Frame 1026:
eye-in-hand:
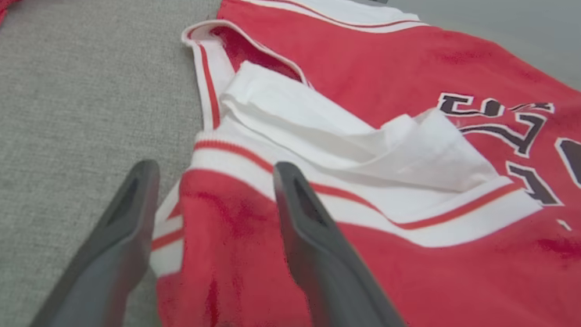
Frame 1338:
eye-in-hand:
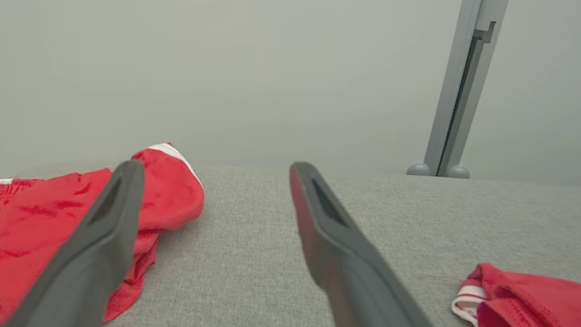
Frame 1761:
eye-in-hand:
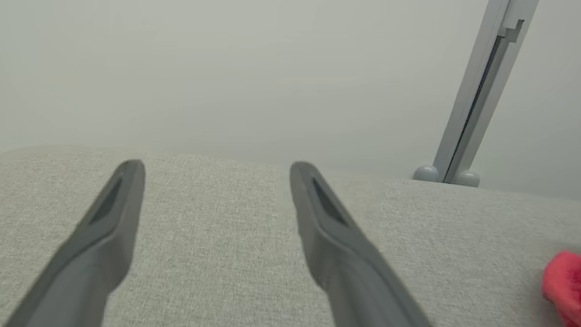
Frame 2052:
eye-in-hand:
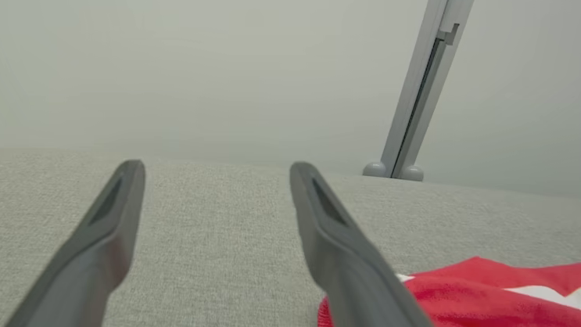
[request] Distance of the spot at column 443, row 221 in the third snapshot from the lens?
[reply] Around 0.356 m
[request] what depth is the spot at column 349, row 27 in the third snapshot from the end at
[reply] Around 0.654 m
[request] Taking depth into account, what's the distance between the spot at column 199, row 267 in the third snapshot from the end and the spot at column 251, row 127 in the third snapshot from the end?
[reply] Around 0.472 m
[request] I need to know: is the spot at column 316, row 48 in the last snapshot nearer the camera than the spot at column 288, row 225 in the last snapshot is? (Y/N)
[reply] N
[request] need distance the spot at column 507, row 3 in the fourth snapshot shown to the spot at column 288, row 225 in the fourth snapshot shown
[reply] Around 0.544 m
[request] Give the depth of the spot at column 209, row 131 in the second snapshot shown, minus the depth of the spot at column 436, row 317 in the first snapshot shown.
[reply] 0.601 m
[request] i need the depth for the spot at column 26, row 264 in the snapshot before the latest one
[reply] Around 0.242 m
